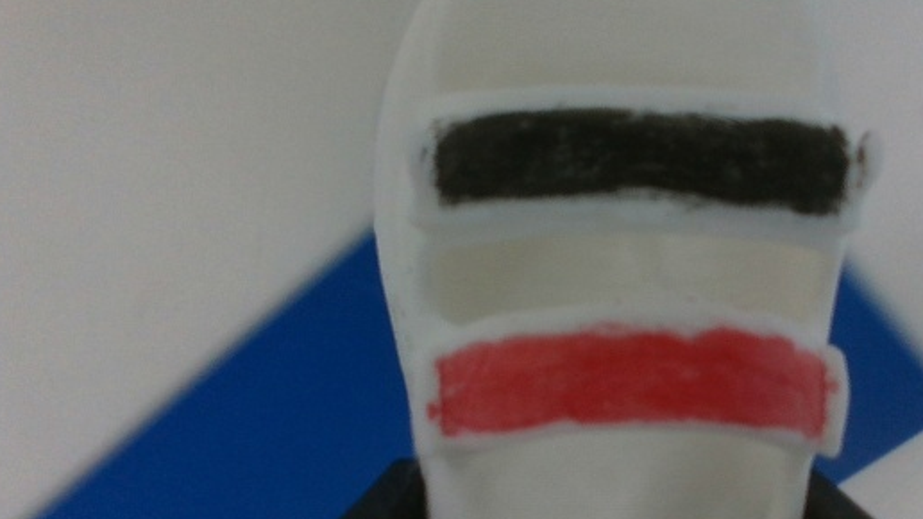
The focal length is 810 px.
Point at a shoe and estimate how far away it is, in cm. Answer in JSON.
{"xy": [616, 310], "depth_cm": 8.2}
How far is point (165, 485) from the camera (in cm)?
17.5
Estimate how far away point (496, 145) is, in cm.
8.3
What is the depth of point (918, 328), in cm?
15.5
